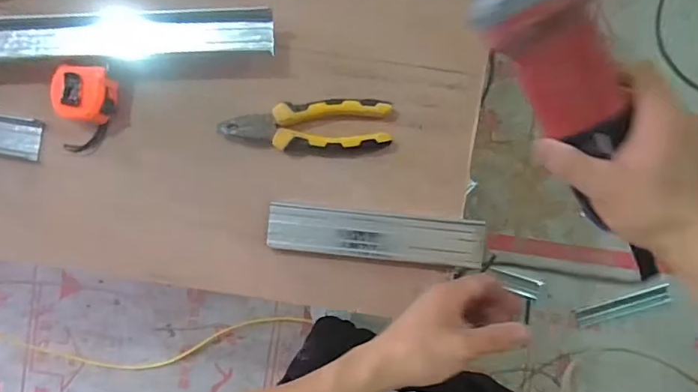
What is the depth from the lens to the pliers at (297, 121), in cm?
56.7
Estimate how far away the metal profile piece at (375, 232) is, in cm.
57.2
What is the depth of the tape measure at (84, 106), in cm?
57.7
